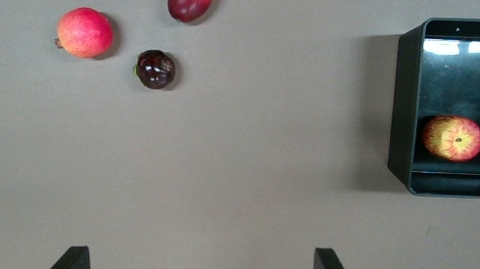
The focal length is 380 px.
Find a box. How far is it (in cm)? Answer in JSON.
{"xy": [452, 70], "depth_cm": 59.4}
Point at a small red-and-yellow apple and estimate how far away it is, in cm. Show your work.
Pixel: (452, 137)
Endpoints: (452, 115), (452, 160)
Apparent size = 160 - 115 = 45 px
Real size: about 6.6 cm
Distance = focal length * real size / apparent size = 380 * 6.6 / 45 = 55.7 cm
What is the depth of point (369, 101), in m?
0.608
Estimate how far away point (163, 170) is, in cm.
63.8
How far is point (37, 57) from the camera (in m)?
0.625
